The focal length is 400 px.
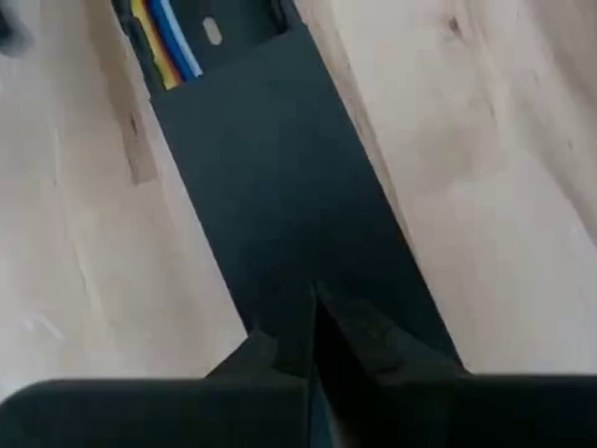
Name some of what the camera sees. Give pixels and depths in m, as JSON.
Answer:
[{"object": "flat black strip", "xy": [297, 269], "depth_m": 0.102}]

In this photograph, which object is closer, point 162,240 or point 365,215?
point 365,215

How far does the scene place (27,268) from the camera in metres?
0.160

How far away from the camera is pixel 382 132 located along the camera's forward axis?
0.507 feet

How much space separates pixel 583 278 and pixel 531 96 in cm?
6.8

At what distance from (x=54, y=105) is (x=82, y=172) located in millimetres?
31

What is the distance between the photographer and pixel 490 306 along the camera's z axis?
0.490ft

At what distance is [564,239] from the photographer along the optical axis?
149 mm

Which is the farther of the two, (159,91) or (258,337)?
(159,91)

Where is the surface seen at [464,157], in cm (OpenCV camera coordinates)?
(6.1, -2.5, 15.2)

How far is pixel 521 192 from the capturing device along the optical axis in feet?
0.493

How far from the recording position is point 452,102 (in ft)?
0.503

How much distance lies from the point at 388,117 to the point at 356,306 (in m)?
0.094

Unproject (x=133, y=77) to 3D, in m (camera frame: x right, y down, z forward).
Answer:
(-0.067, -0.060, 0.161)

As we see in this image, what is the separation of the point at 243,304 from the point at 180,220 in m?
0.068

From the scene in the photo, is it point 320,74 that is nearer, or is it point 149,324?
point 320,74

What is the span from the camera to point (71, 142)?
0.528 feet

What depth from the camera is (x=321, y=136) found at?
10.8 cm
